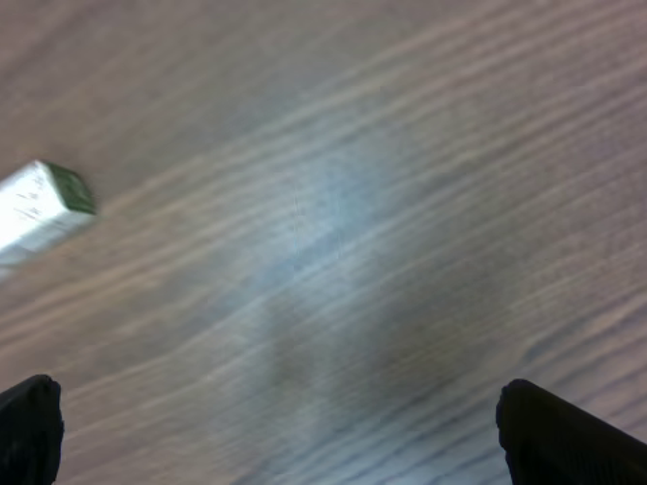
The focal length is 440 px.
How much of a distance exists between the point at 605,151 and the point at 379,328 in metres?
0.14

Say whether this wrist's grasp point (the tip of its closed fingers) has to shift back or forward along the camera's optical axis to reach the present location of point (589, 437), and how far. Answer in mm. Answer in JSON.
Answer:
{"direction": "back", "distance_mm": 23}

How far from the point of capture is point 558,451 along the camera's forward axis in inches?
3.09

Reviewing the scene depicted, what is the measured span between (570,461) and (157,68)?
254 mm

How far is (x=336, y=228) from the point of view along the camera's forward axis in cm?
22.8

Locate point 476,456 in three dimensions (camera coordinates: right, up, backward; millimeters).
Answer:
(73, -103, -216)

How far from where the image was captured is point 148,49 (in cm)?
24.3

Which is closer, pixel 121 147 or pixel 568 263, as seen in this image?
pixel 568 263

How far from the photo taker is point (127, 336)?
23.3cm

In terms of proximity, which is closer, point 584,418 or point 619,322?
point 584,418

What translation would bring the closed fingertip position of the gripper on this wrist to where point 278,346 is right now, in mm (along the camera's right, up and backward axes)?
(-16, -20, -132)

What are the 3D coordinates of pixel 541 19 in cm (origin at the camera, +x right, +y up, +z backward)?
(11.0, 11.3, -22.8)

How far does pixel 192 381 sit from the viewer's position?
229mm

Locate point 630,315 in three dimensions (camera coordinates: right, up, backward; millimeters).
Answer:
(144, -35, -216)

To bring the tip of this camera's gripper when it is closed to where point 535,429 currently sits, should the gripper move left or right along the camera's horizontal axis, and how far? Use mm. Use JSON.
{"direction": "right", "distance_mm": 47}

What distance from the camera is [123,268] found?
235mm

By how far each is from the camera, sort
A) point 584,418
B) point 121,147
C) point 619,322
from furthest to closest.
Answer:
point 121,147
point 619,322
point 584,418

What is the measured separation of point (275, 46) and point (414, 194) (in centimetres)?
11.1

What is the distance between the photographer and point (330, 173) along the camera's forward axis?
230 millimetres

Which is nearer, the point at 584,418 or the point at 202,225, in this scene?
the point at 584,418

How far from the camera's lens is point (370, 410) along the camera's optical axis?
221 millimetres

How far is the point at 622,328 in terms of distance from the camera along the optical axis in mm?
216

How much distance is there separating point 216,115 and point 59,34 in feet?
0.37

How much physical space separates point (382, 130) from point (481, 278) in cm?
9.0

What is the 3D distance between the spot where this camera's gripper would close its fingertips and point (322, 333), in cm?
13.1

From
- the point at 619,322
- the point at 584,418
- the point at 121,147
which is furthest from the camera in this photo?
the point at 121,147

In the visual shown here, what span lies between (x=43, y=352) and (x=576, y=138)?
1.000 ft
